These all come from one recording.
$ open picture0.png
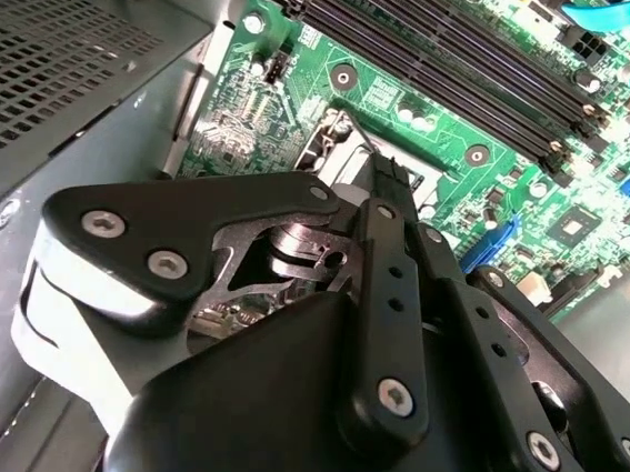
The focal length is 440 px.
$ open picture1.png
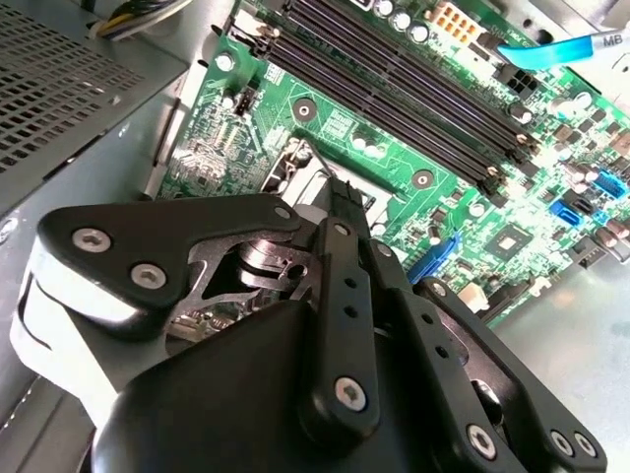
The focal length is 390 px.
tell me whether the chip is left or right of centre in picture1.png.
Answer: right
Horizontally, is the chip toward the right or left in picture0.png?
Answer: right
